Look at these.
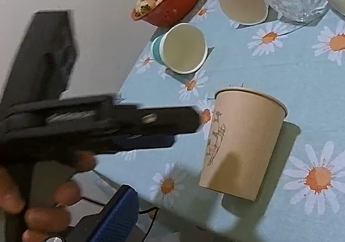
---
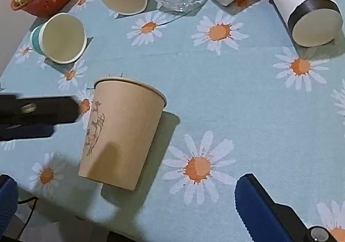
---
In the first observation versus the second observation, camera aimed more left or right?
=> Left.
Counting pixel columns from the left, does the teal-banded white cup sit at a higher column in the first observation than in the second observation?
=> Yes.
